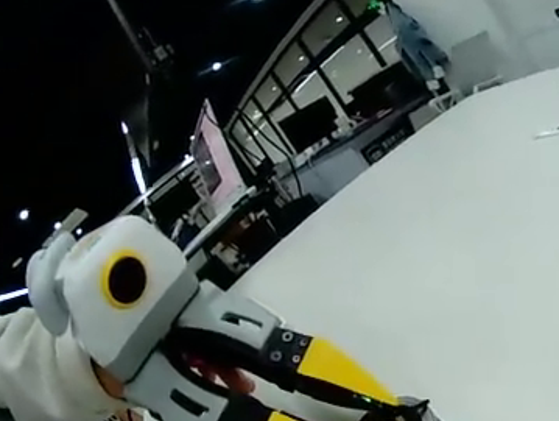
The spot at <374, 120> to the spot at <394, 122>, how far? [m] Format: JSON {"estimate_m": 0.14}
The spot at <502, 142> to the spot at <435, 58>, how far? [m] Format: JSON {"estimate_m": 2.12}
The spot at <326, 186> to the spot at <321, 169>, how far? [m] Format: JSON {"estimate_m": 0.16}
